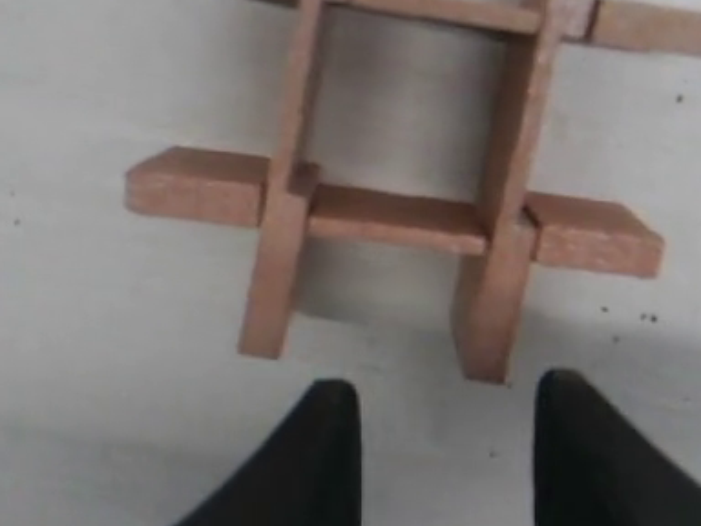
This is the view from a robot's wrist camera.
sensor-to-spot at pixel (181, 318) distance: 15.4 cm
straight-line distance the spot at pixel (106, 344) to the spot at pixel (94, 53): 4.8 cm
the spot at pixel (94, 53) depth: 14.2 cm
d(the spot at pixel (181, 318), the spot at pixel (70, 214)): 2.5 cm
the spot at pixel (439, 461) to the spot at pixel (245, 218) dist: 6.2 cm
